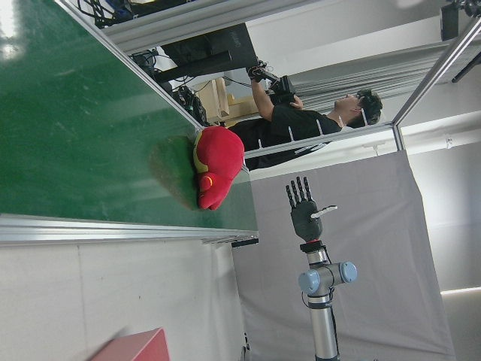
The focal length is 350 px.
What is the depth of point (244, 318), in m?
1.712
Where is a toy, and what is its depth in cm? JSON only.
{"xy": [218, 147], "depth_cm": 78.7}
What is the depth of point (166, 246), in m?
1.026
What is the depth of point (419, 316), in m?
1.543
